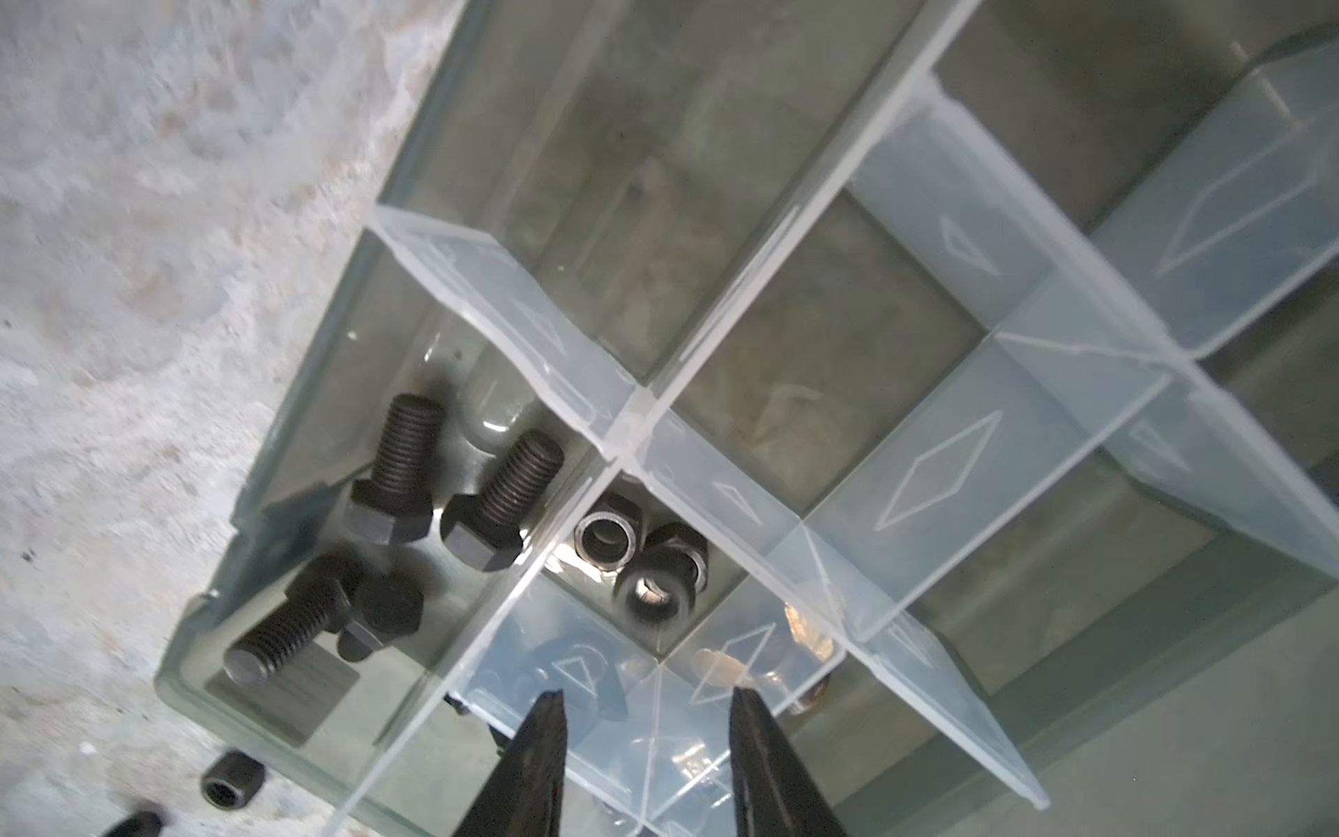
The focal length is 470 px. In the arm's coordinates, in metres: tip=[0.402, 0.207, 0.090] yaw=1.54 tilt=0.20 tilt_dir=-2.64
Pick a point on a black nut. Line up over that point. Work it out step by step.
Black nut: at (234, 777)
Spot straight below the gripper: (659, 570)
Gap right in the image: about -0.192 m
Gap up in the image: about -0.120 m
Image right, in the arm's axes = (cos(yaw), sin(yaw)) = (cos(1.54), sin(1.54)) = (0.031, 1.000)
Image up, in the arm's axes = (-sin(yaw), cos(yaw)) = (-1.000, 0.031)
Move = gap right * image right + gap up * image up = -0.192 * (0.031, 1.000) + (-0.120) * (-1.000, 0.031) = (0.114, -0.196) m
New position = tip + move = (0.402, 0.207) + (0.114, -0.196) = (0.516, 0.011) m
Length of the move = sqrt(0.114^2 + (-0.196)^2) = 0.227 m
Lined up to begin with (within 0.02 m)? 0.227 >= 0.02, so no
